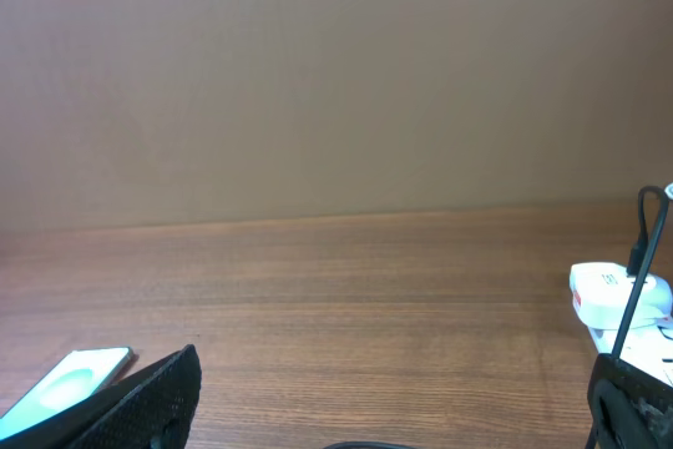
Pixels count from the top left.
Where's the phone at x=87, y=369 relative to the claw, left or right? Left.
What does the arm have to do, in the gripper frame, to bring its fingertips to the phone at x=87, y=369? Left 28.6 centimetres, down 20.6 centimetres, forward 20.7 centimetres.
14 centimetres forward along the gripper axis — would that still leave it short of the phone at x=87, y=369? Yes.
